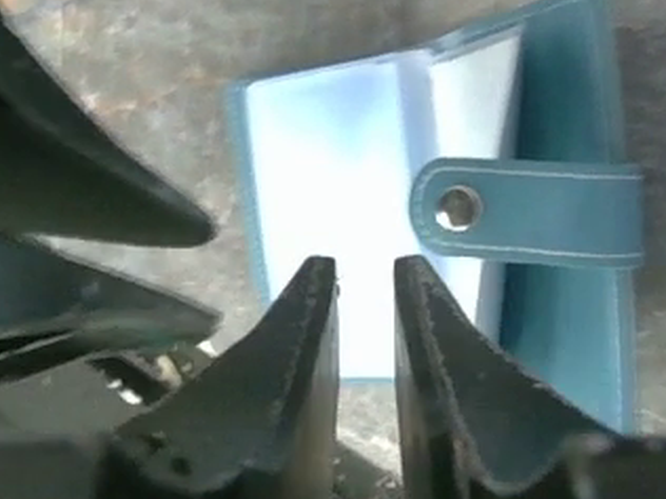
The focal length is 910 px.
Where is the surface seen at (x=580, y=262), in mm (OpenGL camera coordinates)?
(51, -2, -187)

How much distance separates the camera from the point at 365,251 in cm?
27.4

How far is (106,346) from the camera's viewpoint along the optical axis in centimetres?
20.2

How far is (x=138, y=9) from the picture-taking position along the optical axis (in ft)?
1.083

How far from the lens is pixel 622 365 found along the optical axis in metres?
0.198

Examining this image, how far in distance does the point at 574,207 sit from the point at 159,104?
18.9cm

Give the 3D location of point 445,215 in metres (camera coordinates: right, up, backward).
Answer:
(0.024, 0.007, -0.194)

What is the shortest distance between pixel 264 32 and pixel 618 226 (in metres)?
0.158

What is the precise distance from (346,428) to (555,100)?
143mm

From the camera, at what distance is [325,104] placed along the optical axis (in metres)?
0.278

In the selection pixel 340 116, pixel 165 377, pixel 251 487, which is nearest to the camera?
pixel 251 487

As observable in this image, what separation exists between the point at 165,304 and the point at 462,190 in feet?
0.224

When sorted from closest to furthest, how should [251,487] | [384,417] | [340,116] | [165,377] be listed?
[251,487], [340,116], [384,417], [165,377]

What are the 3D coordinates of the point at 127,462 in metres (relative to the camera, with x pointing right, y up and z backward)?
(-0.009, -0.009, -0.042)

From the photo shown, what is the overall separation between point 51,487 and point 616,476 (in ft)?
0.068

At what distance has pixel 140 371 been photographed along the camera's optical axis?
36.2cm

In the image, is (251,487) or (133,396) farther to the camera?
(133,396)

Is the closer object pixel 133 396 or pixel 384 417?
pixel 384 417

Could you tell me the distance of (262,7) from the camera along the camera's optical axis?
11.81 inches

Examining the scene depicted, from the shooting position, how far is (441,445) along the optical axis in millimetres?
75

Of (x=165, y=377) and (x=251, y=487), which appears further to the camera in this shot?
(x=165, y=377)

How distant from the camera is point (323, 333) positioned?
0.111 m

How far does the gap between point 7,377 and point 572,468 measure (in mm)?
179
